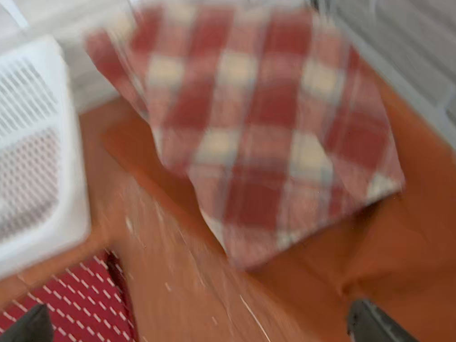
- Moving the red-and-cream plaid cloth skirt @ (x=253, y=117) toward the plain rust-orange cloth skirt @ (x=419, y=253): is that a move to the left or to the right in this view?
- right
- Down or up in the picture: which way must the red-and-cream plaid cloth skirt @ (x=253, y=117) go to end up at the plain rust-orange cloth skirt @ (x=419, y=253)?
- down
